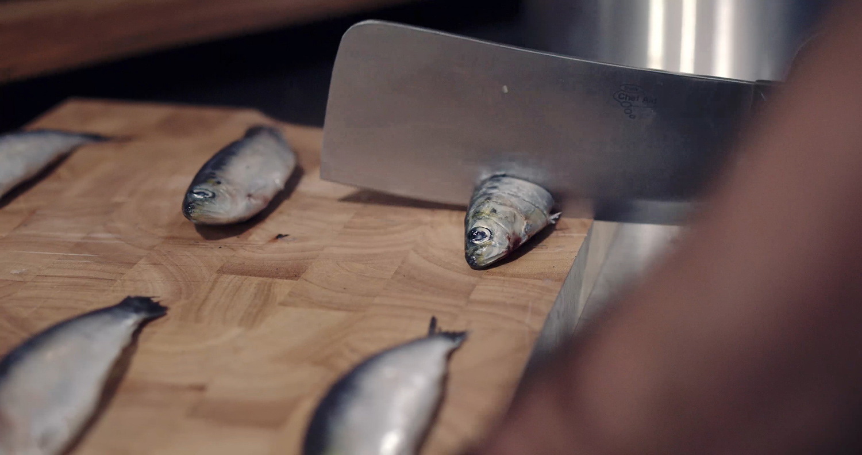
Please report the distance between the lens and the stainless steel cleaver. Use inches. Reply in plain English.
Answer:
I'd say 19 inches.
